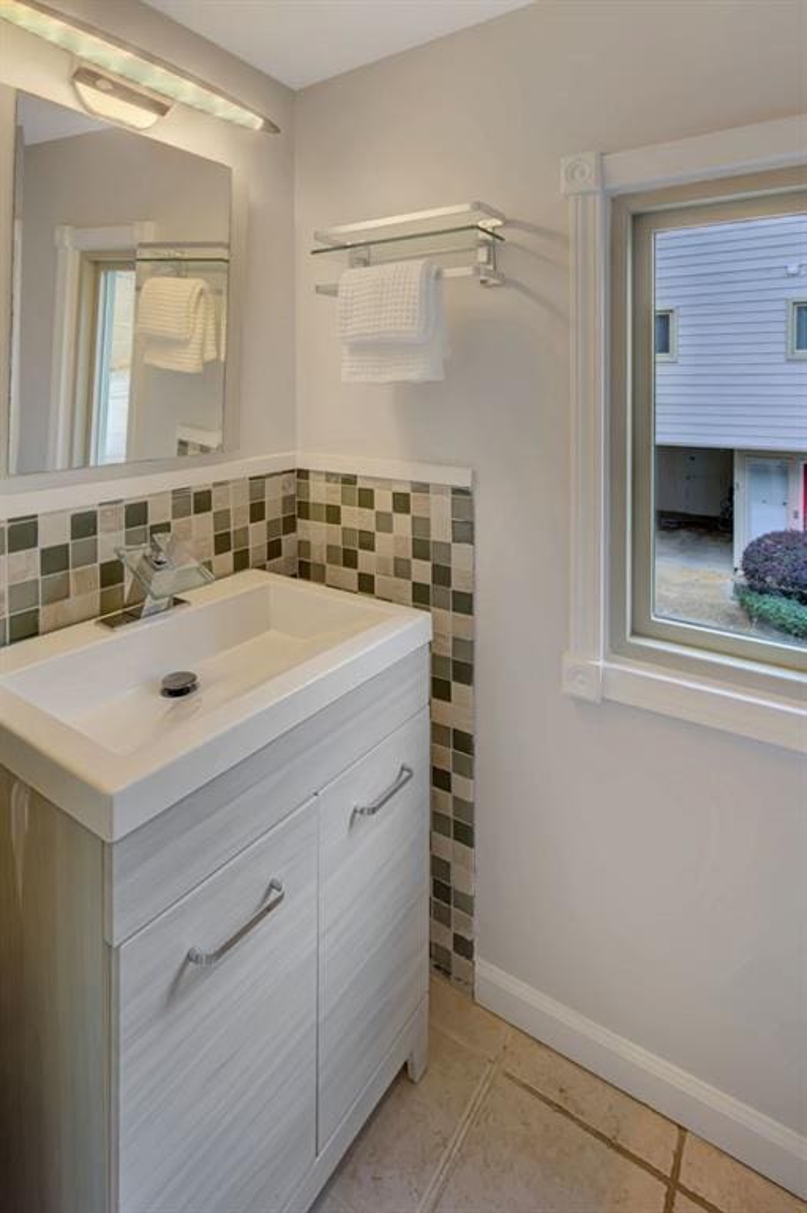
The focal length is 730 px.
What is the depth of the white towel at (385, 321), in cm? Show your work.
Edge pixels: (391, 262), (391, 383)
Actual span ≈ 24.2 cm
Apparent span = 383 - 262 = 121 px
Distance from the camera = focal length × actual span / apparent span = 730 × 24.2 / 121 = 146.0 cm
